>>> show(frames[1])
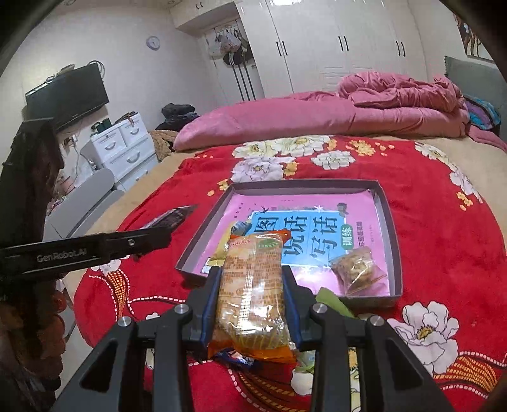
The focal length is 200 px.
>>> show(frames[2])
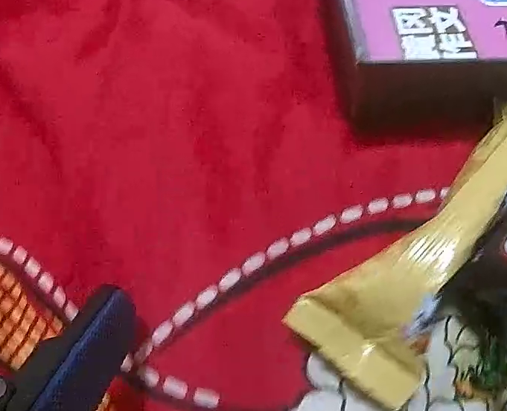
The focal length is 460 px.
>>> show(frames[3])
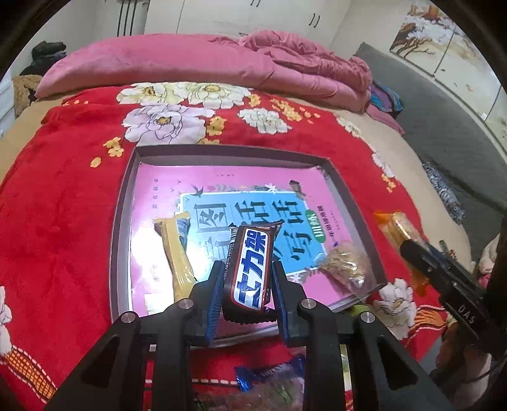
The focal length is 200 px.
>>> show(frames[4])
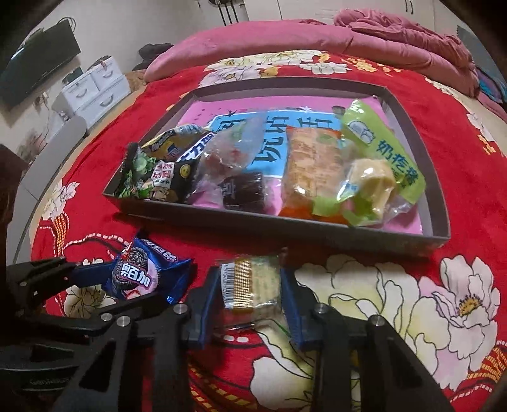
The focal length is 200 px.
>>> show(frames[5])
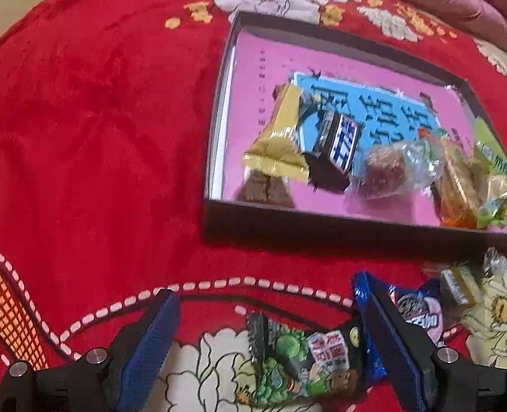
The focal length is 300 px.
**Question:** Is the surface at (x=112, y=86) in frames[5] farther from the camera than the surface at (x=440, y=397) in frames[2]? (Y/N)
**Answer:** Y

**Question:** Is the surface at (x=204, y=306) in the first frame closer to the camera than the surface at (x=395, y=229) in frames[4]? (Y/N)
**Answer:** Y

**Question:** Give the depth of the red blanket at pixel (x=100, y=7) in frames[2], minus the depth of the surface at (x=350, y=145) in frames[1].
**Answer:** -25.4 centimetres

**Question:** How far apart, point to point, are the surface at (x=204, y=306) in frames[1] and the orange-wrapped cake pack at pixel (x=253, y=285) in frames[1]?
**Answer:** about 3.1 centimetres

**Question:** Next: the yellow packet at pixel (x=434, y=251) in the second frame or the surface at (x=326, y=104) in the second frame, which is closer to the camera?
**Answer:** the yellow packet at pixel (x=434, y=251) in the second frame

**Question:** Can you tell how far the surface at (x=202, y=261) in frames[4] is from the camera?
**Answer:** about 13.4 centimetres

